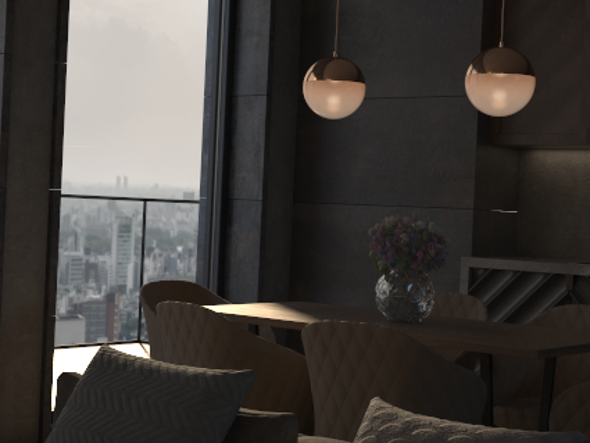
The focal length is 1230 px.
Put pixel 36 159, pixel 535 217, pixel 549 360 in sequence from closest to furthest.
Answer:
pixel 549 360 < pixel 36 159 < pixel 535 217

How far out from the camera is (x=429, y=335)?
4.03 m

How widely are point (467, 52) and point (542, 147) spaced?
2.20 feet

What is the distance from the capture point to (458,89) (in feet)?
21.7

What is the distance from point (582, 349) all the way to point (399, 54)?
10.4 feet

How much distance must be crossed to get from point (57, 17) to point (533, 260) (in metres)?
2.71

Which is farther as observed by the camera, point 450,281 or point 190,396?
point 450,281

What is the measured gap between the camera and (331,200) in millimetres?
7105

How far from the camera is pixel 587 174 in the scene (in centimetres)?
669

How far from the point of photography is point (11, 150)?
18.2 feet

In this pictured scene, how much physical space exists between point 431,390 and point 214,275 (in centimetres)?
360

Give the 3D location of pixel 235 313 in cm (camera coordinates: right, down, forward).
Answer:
(-22, 34, 450)

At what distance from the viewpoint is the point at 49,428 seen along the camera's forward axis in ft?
18.9

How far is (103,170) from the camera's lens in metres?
6.39

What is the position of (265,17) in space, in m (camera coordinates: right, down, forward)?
(-0.17, -1.17, 7.00)

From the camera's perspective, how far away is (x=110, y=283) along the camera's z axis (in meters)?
6.46

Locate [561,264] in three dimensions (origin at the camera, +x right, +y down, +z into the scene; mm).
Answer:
(1304, 211, 6129)

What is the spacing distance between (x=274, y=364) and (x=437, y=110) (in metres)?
3.02

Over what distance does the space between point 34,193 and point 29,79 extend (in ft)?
1.74

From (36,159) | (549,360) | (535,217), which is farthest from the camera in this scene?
(535,217)

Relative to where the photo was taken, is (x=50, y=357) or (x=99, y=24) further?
(x=99, y=24)

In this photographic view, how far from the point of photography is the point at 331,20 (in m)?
7.13

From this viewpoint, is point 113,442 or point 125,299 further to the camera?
point 125,299
